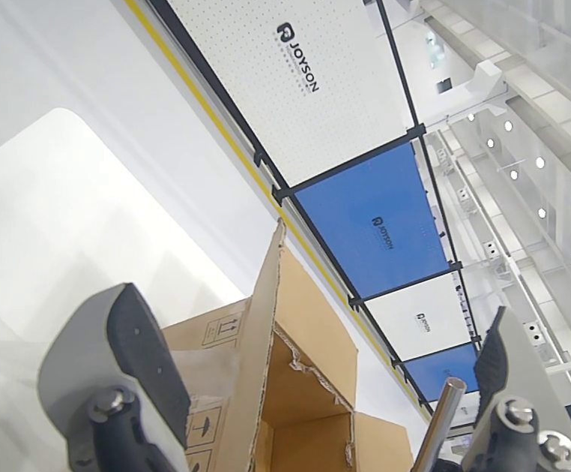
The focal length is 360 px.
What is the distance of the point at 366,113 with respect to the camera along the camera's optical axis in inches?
98.00

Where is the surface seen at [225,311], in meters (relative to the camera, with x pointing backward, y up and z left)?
(-0.415, -0.088, 0.070)

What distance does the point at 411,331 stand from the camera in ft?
12.738

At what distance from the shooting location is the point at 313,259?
10.285ft

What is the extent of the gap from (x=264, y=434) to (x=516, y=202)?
8.080 metres

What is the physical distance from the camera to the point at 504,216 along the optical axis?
696.3 cm

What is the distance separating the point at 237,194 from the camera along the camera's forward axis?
2393 millimetres

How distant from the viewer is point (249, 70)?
7.893 feet

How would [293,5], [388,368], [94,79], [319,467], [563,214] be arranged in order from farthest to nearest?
[563,214], [388,368], [293,5], [94,79], [319,467]

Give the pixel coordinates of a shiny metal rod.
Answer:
(442, 422)

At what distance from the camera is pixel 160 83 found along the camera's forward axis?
211.3 cm

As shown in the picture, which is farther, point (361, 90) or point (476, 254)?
point (476, 254)

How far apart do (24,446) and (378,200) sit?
2805 millimetres

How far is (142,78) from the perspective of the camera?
77.80 inches

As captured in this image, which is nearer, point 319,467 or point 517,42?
point 319,467

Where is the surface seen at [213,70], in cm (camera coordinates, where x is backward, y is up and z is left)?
(-242.6, 101.5, 44.0)

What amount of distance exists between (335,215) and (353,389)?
2478 mm

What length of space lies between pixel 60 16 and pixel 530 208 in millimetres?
7822
